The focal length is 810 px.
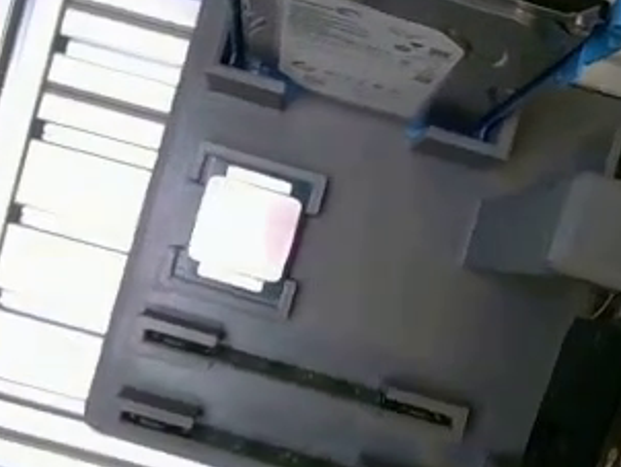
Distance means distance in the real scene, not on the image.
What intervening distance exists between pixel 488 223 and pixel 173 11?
0.168 meters

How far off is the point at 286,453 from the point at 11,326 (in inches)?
5.41

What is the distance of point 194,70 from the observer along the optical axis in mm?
361

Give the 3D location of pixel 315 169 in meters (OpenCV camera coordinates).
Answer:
(0.002, -0.028, 0.362)

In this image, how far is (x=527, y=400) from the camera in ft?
1.187

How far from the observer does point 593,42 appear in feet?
0.752

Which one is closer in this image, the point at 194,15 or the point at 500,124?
the point at 500,124

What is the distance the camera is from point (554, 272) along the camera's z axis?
9.18 inches

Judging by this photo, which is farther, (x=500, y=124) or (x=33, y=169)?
(x=33, y=169)

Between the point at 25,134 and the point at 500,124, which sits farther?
the point at 25,134

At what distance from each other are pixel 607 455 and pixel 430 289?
0.104 metres

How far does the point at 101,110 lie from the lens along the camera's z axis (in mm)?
365

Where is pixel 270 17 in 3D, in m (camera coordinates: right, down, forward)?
(-0.014, -0.072, 0.273)

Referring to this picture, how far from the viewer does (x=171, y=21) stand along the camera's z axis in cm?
36.7

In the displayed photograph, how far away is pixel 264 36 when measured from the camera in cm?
29.4

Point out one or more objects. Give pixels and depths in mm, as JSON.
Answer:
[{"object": "slatted bench", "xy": [50, 293], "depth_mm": 361}, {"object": "square silver processor chip", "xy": [247, 231], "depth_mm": 346}, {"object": "hard drive", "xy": [399, 38], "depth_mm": 260}, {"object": "grey holder", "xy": [430, 303], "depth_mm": 363}, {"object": "ram", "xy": [286, 373], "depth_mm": 357}, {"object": "larger card", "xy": [605, 449], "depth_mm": 292}]

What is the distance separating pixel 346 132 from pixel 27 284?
0.522ft

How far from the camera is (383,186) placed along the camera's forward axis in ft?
1.191
